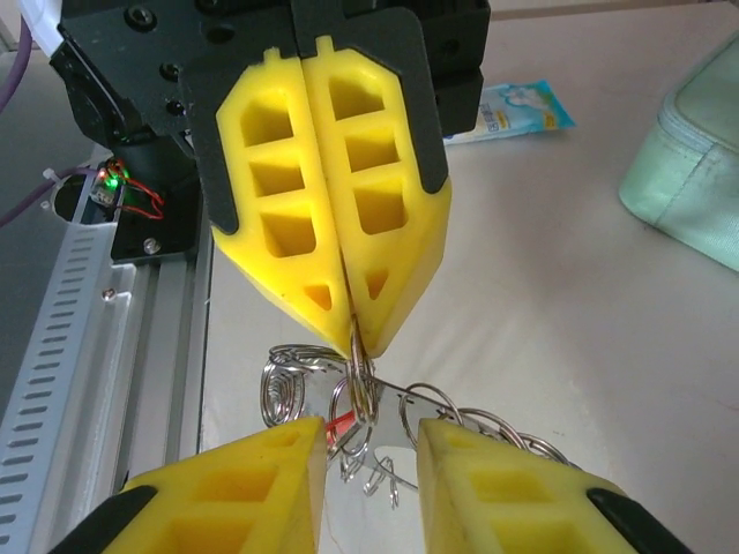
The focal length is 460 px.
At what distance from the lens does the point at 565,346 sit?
32.2cm

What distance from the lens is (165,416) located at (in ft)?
0.981

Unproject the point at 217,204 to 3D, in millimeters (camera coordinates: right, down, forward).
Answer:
(-31, -15, 95)

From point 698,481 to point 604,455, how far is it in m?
0.053

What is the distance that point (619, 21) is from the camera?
2.010 ft

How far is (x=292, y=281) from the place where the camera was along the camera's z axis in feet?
0.307

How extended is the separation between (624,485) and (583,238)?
0.197 meters

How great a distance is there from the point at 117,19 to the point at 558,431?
11.87 inches

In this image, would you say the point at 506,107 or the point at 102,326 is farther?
the point at 506,107

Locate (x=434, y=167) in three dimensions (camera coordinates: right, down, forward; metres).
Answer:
(0.014, -0.023, 0.094)

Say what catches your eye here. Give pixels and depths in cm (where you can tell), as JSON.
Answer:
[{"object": "table", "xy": [554, 289], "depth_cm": 35.2}, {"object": "keyring", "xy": [359, 375]}, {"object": "red-headed key", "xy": [338, 429]}]

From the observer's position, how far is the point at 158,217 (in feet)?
1.273

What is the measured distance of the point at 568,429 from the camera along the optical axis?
287 millimetres

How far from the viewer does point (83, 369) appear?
0.318 metres

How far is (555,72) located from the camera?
0.539 metres

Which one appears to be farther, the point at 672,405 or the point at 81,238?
the point at 81,238

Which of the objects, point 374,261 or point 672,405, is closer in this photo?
point 374,261

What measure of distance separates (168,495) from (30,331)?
358 mm
